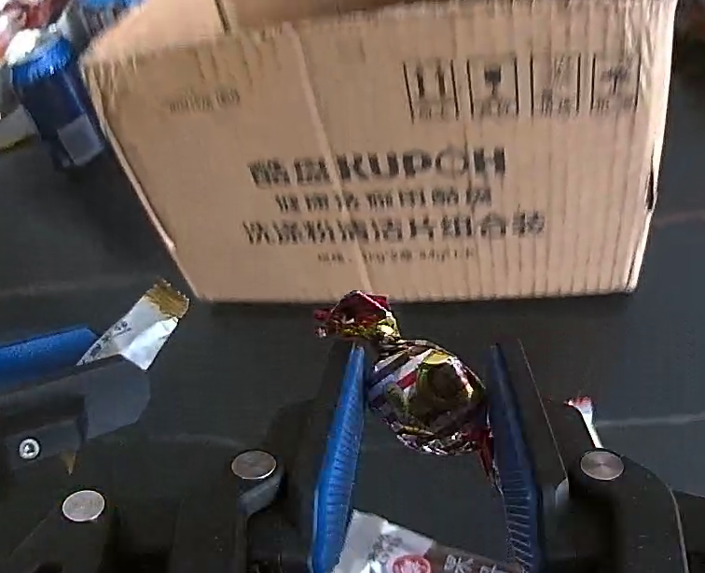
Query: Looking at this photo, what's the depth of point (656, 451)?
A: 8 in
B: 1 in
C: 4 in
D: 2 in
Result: A
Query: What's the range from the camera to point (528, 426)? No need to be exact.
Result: 3 in.
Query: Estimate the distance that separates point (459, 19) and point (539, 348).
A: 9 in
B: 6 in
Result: B
